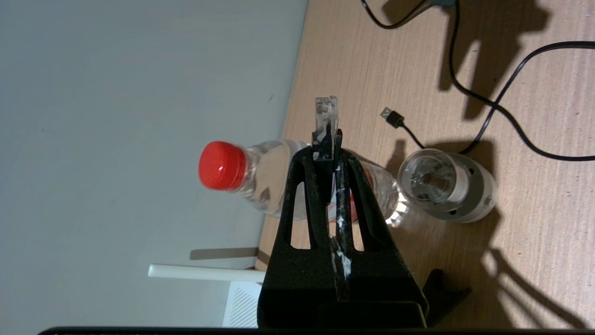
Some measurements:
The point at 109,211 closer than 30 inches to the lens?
yep
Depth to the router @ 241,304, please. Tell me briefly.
About 17.8 inches.
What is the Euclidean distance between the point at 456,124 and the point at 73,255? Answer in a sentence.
That's roughly 17.0 inches.
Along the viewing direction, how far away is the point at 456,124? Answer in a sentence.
The depth is 11.8 inches.
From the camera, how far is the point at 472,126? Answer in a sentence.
That's 11.3 inches.
